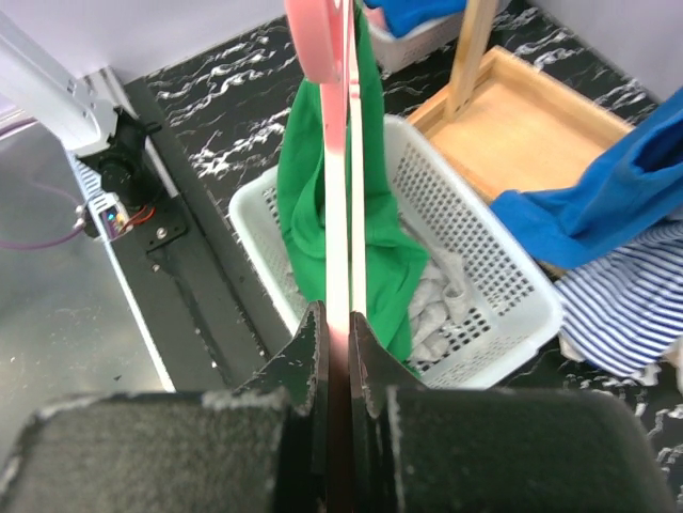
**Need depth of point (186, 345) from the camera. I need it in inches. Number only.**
21.7

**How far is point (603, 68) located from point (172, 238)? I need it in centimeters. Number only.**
76.7

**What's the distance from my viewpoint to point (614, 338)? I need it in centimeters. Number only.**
46.5

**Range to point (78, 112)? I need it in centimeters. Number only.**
46.4

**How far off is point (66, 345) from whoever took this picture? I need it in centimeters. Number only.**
56.1

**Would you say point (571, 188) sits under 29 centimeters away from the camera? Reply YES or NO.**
NO

